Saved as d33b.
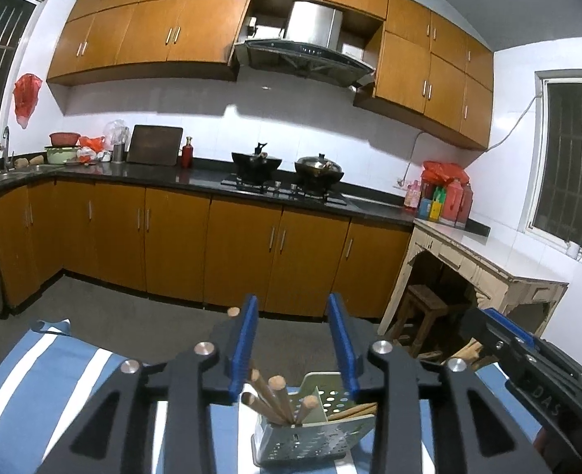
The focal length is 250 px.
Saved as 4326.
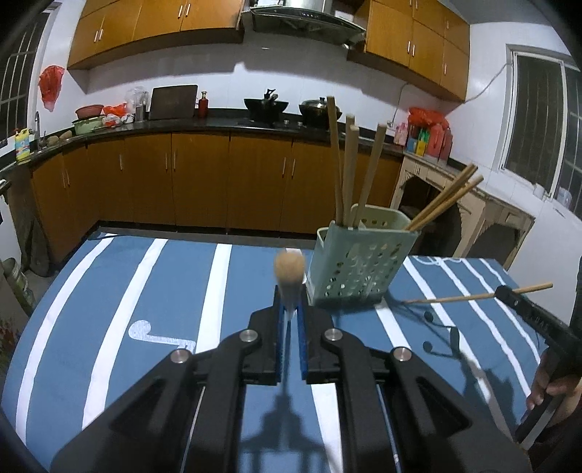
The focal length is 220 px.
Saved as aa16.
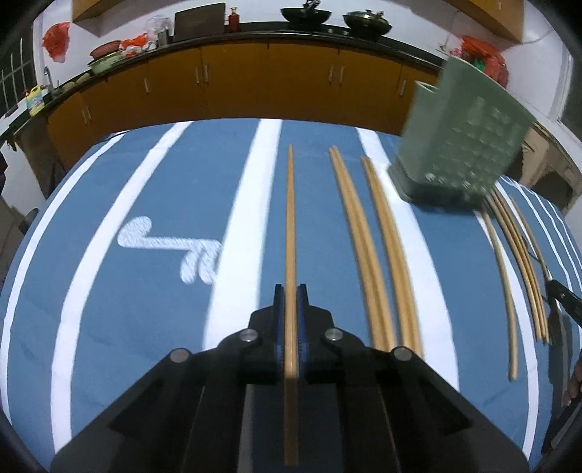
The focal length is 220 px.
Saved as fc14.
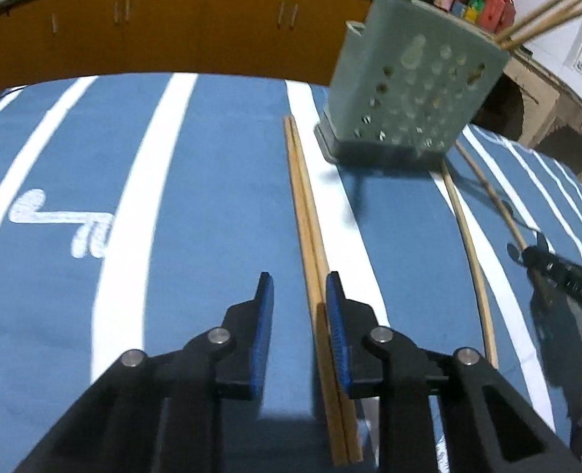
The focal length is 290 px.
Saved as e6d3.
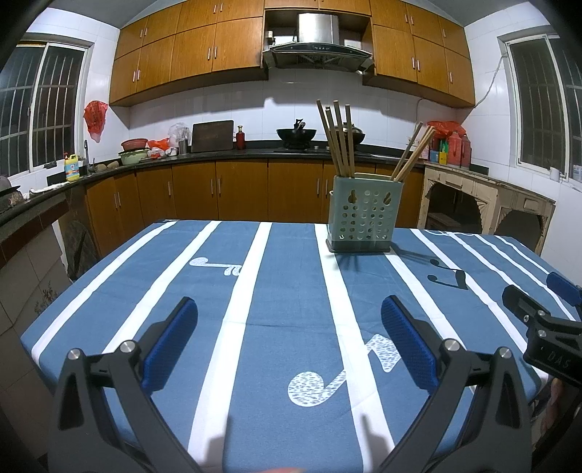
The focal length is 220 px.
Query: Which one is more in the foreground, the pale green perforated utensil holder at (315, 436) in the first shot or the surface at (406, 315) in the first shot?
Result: The pale green perforated utensil holder at (315, 436) in the first shot
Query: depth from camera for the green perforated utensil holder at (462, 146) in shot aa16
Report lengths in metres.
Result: Around 0.14 m
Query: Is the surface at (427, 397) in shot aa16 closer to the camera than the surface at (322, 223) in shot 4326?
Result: Yes
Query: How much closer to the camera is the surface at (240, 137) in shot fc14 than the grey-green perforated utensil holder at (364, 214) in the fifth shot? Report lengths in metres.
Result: 0.17 m
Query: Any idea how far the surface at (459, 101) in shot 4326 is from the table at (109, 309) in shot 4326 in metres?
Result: Around 2.65 m
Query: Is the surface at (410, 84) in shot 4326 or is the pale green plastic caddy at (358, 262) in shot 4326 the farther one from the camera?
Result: The surface at (410, 84) in shot 4326
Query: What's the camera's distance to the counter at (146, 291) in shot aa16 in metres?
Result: Around 0.12 m
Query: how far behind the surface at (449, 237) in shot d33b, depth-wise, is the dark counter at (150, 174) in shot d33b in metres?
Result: Around 0.26 m
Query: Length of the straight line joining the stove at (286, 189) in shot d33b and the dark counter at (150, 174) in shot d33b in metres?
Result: Around 0.84 m
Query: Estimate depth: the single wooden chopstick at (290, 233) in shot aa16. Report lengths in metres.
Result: Around 0.16 m
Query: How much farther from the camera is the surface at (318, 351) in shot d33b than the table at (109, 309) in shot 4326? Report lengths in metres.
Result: 1.11 m
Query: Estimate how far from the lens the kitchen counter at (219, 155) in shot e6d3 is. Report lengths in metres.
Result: Around 1.51 m
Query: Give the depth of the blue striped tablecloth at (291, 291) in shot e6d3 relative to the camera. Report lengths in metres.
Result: Around 0.31 m
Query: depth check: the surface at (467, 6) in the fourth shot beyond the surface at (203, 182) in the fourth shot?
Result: Yes
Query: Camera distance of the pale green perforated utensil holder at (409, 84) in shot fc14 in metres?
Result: Around 0.17 m
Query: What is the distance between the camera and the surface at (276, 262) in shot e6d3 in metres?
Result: Around 0.38 m
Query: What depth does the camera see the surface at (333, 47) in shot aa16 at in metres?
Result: Around 0.85 m
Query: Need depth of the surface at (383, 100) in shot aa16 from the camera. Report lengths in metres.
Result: Around 1.08 m
